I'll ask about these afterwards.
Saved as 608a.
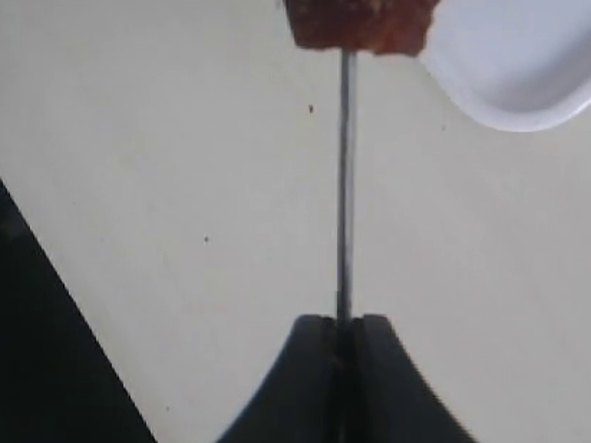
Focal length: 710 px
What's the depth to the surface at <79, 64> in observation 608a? 35.7 cm.
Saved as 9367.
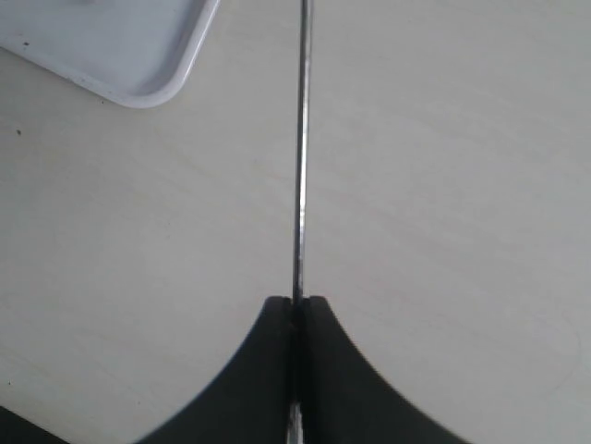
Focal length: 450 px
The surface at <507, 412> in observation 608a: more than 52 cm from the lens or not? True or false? False.
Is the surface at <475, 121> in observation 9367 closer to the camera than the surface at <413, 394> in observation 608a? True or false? False.
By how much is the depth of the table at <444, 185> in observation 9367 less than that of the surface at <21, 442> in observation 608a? 15.4 cm.
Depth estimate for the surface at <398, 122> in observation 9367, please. 24.3 cm.
